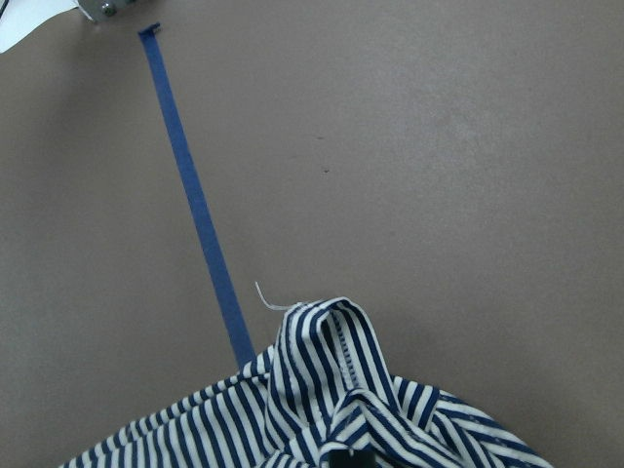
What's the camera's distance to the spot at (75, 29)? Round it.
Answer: 33 cm
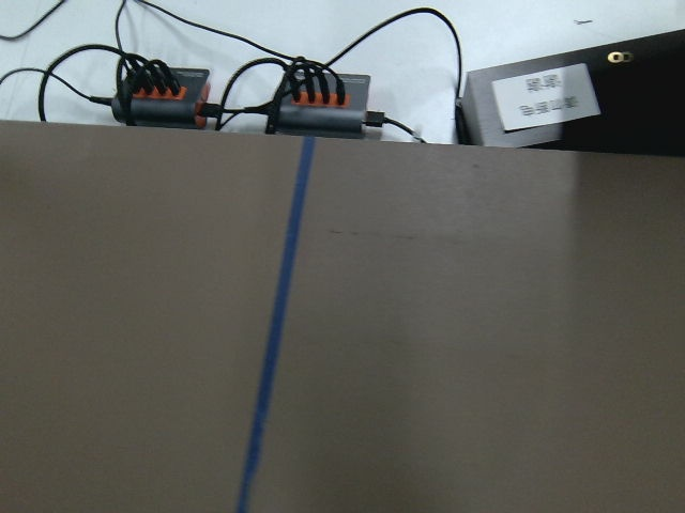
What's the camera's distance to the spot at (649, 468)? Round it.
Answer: 33 cm
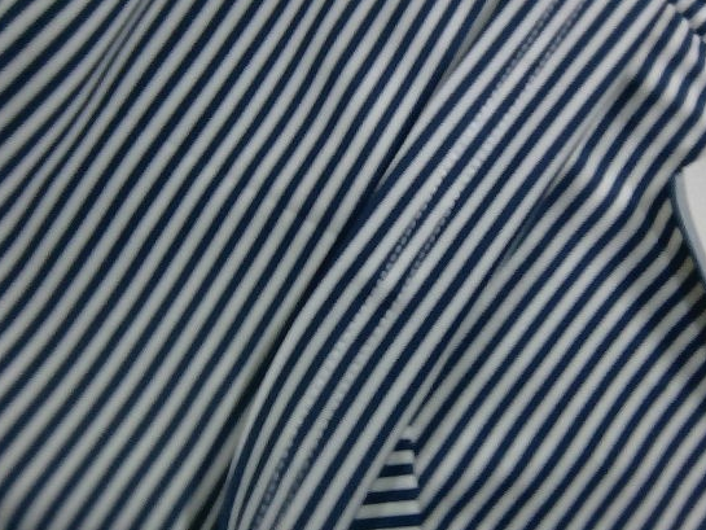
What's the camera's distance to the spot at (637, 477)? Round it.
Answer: 16 cm
